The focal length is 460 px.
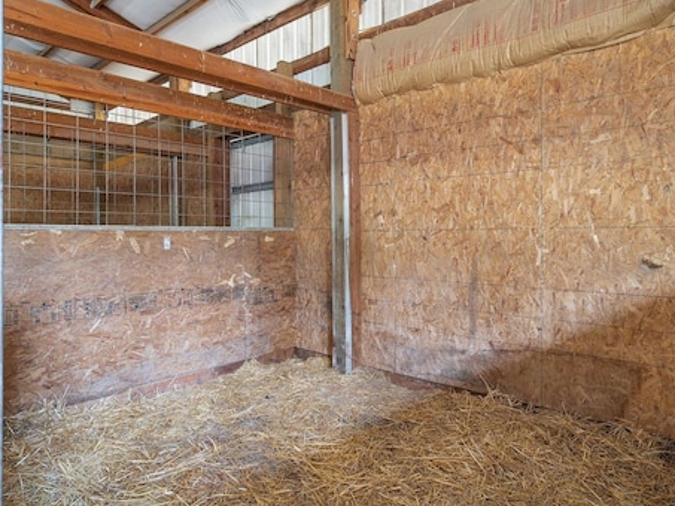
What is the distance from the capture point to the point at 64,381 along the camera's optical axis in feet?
9.28

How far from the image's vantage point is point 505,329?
8.88 ft

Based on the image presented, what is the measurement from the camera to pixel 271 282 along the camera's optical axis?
12.6ft

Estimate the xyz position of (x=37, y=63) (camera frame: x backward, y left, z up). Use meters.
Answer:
(-2.61, 1.69, 1.07)

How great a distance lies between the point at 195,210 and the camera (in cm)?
509

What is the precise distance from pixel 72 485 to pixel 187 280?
1.52m

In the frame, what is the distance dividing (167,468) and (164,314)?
1249 millimetres

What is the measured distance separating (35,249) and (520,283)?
279 cm

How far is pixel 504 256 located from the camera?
2.69m

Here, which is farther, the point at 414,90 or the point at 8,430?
the point at 414,90

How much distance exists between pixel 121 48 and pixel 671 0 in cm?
245

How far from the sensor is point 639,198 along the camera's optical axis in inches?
86.0

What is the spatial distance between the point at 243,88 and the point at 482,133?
56.4 inches

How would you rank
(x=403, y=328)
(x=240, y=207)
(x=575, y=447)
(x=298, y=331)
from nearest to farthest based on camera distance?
(x=575, y=447), (x=403, y=328), (x=298, y=331), (x=240, y=207)

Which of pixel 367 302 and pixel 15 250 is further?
pixel 367 302

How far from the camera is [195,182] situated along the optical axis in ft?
16.7

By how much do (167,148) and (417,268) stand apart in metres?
2.74

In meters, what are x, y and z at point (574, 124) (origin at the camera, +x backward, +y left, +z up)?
(-2.38, -1.25, 0.68)

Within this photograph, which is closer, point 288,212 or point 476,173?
point 476,173

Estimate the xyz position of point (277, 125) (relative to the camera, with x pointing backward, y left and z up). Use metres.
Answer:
(-3.86, 0.50, 1.08)

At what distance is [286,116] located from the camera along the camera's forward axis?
3.96 m

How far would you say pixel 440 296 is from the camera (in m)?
3.00

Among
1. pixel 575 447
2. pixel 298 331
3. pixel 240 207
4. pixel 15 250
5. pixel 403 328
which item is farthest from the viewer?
pixel 240 207
